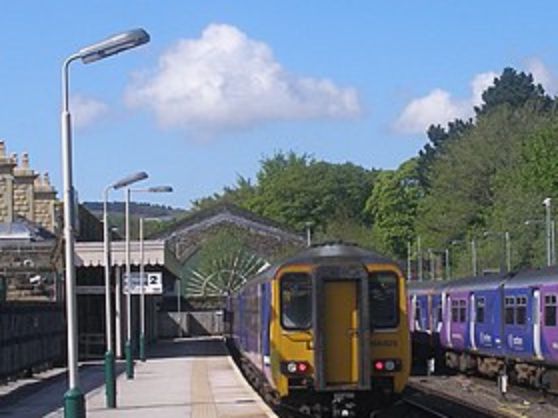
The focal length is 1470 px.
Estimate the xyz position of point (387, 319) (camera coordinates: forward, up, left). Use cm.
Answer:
(2145, -161, -158)

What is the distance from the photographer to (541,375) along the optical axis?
32194 mm

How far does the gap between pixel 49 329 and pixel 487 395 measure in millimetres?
16370

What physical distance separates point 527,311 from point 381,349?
37.5 feet

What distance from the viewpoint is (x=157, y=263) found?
6321 cm

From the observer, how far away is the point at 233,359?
5178 cm

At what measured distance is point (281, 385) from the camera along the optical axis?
21.3 meters

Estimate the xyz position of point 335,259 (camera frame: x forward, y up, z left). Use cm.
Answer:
(2166, -74, -83)

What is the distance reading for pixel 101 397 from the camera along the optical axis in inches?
1346

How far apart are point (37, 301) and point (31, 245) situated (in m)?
14.3

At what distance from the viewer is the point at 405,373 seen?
21.5 meters

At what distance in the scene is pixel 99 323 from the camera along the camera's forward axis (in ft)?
207

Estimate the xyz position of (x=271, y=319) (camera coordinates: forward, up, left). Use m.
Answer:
(21.99, -1.65, 0.12)

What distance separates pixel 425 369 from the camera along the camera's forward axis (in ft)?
158

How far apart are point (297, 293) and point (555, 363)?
9943 millimetres

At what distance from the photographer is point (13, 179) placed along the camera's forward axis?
76878 millimetres

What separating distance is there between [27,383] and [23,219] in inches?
1491
